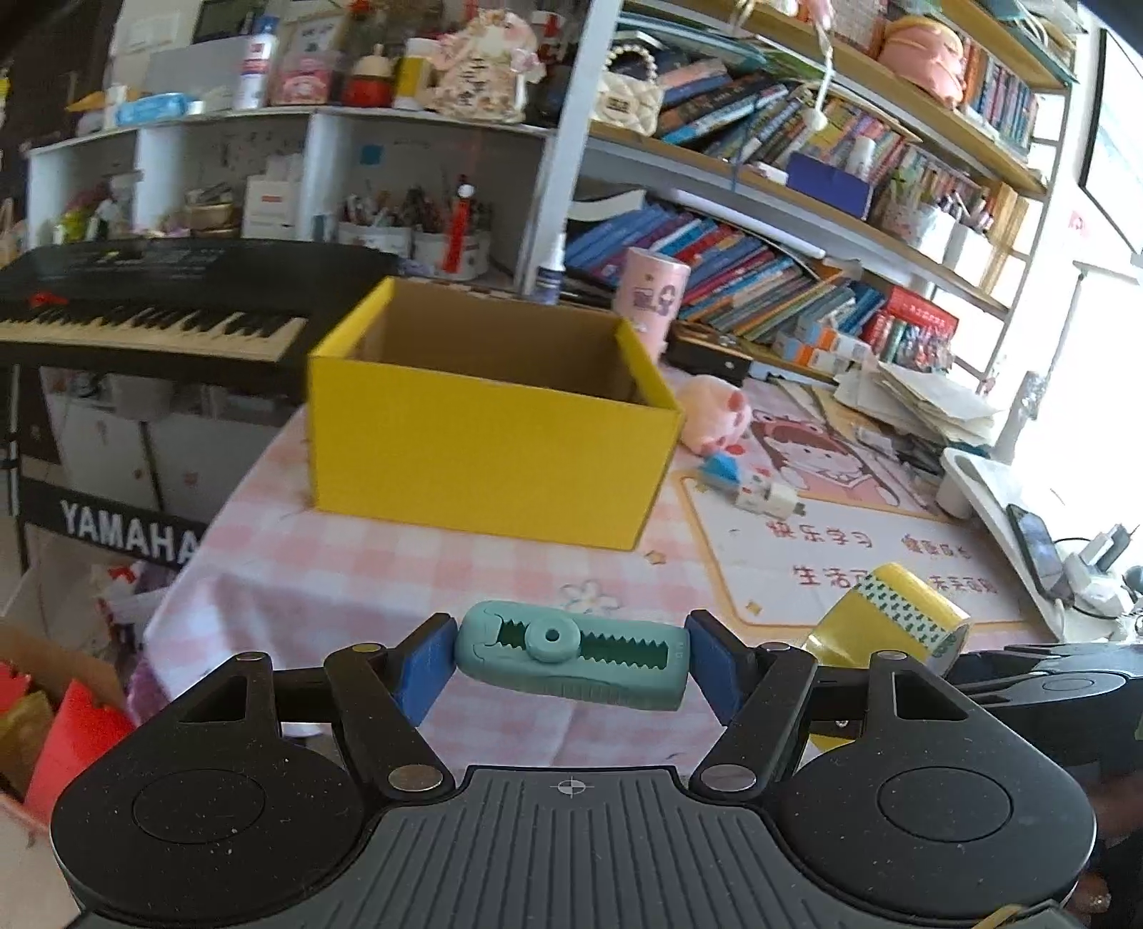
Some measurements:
Were the yellow box at (466, 411) and the mint green toothed clip at (518, 647) placed side by side, the wider one would be the yellow box.
Which way the pink plush toy at (716, 408) moves to reach the mint green toothed clip at (518, 647), left or right in the image: left.
toward the pink plush toy at (716, 408), the camera-relative depth direction for the mint green toothed clip at (518, 647): farther
